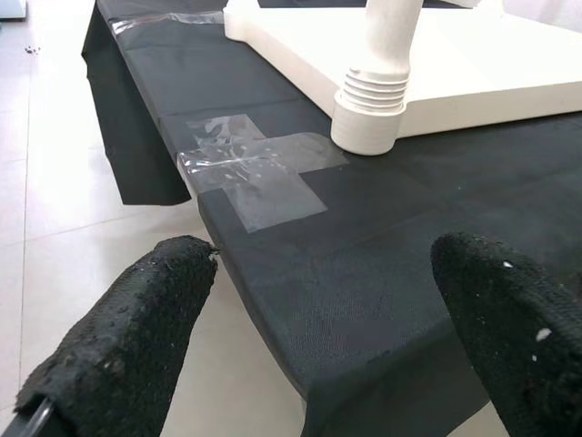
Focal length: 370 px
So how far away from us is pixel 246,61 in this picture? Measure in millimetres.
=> around 464 mm
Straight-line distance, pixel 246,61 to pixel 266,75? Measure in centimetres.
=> around 5.5 cm
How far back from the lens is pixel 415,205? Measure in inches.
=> around 9.9 in
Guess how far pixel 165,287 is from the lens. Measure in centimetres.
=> around 7.3 cm
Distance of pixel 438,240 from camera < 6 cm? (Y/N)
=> N
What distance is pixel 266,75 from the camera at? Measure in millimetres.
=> around 428 mm
